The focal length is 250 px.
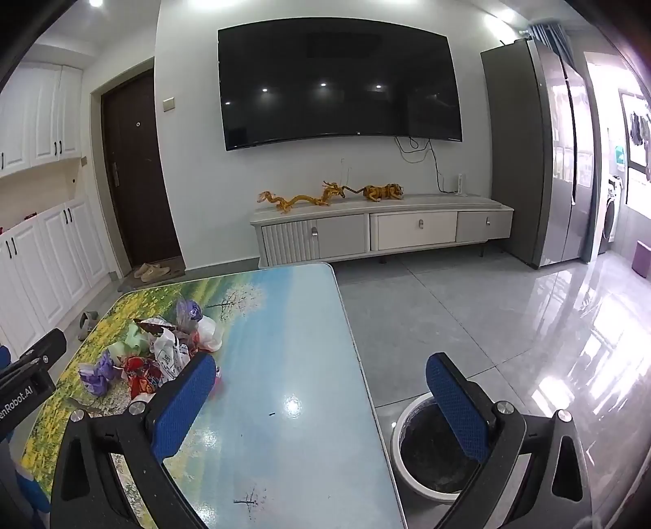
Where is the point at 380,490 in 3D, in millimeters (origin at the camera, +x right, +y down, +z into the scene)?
(52, 181, 160)

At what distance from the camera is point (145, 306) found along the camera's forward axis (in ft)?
1.575

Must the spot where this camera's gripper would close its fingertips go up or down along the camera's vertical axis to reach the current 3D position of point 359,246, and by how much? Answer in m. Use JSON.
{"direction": "up", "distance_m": 0.250}

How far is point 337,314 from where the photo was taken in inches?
15.70

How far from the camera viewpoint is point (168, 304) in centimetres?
48.0

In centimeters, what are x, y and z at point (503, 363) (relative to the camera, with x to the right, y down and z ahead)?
(71.7, 31.4, 76.1)

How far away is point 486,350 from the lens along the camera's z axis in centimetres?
84.6

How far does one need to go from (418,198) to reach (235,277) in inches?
52.81

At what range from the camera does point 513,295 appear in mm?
1136

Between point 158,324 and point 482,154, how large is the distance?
7.286ft

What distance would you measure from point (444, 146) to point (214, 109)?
1.572 meters

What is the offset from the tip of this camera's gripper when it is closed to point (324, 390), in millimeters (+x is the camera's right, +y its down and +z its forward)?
(3, 86, 142)

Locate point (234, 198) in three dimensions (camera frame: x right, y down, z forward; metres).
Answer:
(-0.545, -0.536, 1.452)

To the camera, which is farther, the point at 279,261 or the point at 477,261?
the point at 477,261

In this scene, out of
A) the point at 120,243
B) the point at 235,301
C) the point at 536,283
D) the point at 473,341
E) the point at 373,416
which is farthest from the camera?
the point at 120,243

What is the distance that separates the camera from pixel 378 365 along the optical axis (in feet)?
2.872

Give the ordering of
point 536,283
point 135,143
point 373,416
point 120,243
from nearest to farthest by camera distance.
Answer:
1. point 373,416
2. point 536,283
3. point 135,143
4. point 120,243

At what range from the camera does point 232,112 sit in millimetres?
1128

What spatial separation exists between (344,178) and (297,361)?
1.403m

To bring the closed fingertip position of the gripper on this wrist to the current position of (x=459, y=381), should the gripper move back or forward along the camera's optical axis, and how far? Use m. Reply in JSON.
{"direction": "back", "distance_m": 0.049}

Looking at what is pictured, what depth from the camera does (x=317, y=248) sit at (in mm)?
1372

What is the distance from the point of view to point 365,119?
49.91 inches

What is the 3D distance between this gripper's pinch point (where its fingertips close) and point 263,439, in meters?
0.164

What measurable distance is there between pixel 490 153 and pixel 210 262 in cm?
235.4

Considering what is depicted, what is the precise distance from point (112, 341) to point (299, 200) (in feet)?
4.250

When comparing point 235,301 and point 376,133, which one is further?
point 376,133
